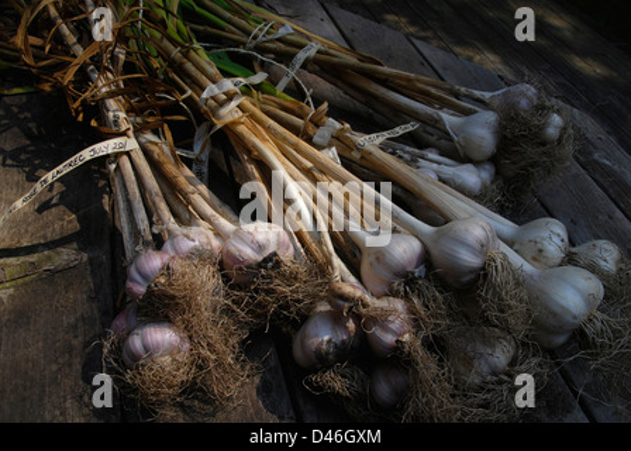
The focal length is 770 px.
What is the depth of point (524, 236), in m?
0.651
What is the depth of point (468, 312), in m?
0.611
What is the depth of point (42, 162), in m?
0.783
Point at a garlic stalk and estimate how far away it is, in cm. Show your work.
Pixel: (440, 243)
Opposite edges: (245, 107), (482, 265)
Apparent size = sqrt((482 - 245)^2 + (265 - 107)^2) = 285 px
Physical size: about 22.0 cm
Depth = focal length * physical size / apparent size = 770 * 22.0 / 285 = 59.4 cm
